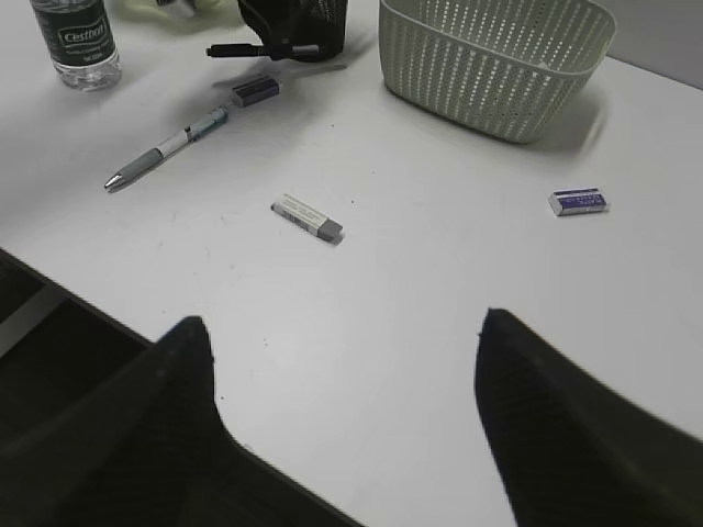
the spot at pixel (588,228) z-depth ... 459 millimeters
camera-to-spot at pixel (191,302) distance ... 384 millimeters
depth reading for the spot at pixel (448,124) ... 529 millimeters
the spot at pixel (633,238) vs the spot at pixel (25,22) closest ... The spot at pixel (633,238)
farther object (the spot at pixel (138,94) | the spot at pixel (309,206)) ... The spot at pixel (138,94)
